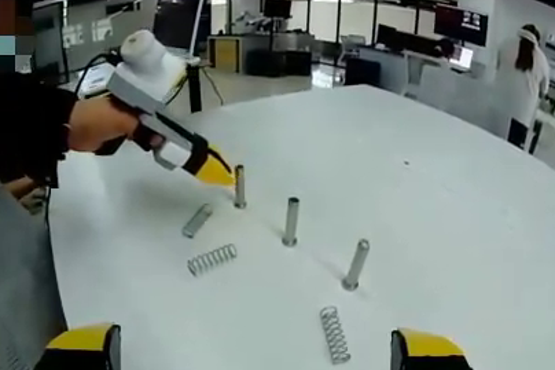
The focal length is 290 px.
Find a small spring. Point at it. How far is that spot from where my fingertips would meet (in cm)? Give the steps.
Where the fingertips would meet: at (258, 339), depth ≈ 12.5 cm
Small spring: at (199, 264), depth ≈ 30.1 cm
Forward = object depth − fingertip depth = 30.1 − 12.5 = 17.6 cm
Right of the fingertips ≈ -5.7 cm
Down from the fingertips ≈ 0.0 cm
Straight-line distance = √(forward² + right² + down²) = √(17.6² + (-5.7)² + 0.0²) = 18.5 cm
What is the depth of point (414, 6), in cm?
426.4
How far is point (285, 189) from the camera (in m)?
0.421
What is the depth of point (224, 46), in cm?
474.1
